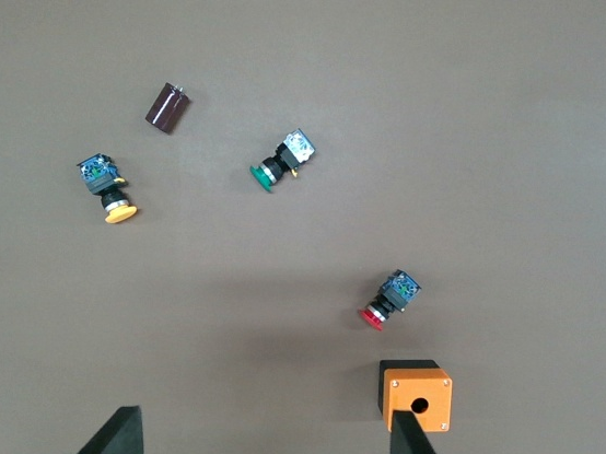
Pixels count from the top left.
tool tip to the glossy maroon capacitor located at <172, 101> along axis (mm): 360
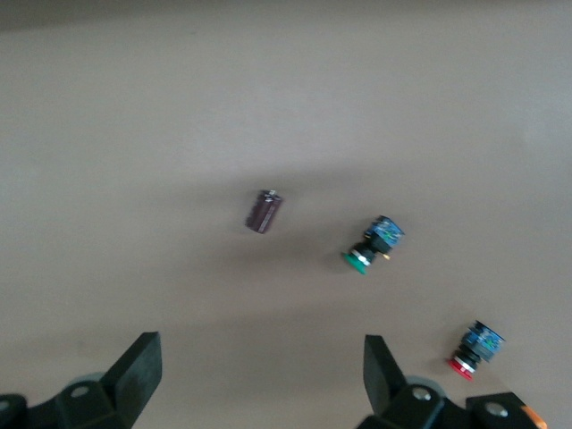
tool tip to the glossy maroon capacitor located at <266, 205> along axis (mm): 279
